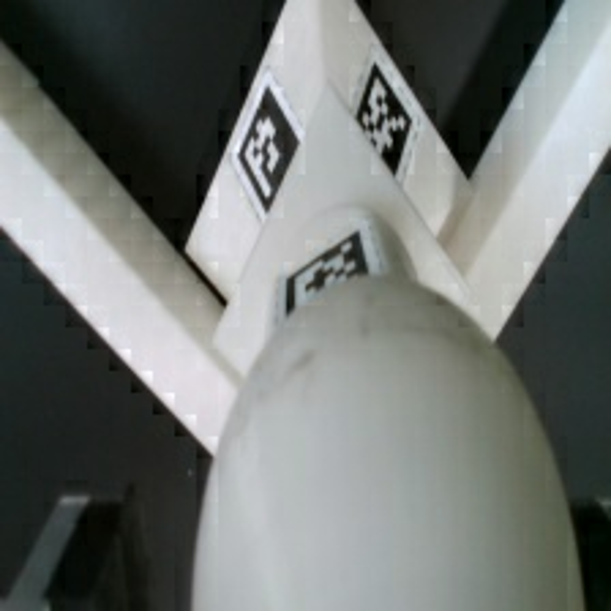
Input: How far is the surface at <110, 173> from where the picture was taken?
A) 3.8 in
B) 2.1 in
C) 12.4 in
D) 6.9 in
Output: D) 6.9 in
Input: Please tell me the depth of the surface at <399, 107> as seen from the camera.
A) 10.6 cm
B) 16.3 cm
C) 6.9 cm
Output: B) 16.3 cm
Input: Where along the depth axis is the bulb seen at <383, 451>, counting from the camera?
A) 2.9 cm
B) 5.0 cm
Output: B) 5.0 cm
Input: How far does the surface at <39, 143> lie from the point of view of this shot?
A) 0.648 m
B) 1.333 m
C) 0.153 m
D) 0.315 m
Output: C) 0.153 m
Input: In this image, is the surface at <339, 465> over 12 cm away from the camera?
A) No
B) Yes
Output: A) No
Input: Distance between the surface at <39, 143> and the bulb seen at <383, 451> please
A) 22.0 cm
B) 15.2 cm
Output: B) 15.2 cm
